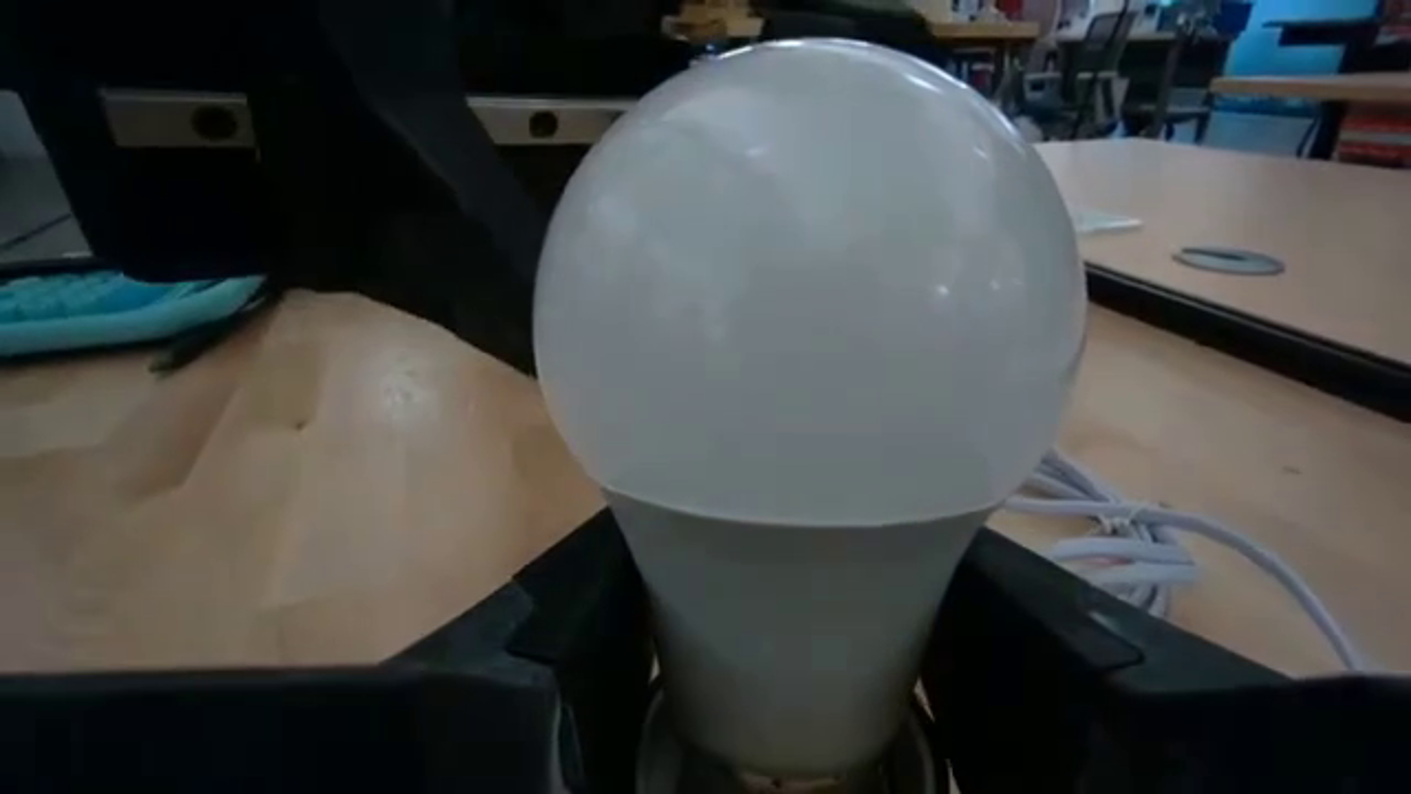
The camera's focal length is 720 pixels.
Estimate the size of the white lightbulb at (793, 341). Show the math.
Real span ≈ 6.3 cm
Edges: (652, 601), (941, 72)
Apparent span = sqrt((941 - 652)^2 + (601 - 72)^2) = 603 px
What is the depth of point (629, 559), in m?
0.083
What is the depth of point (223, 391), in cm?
37.3
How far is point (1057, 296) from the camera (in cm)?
6.8
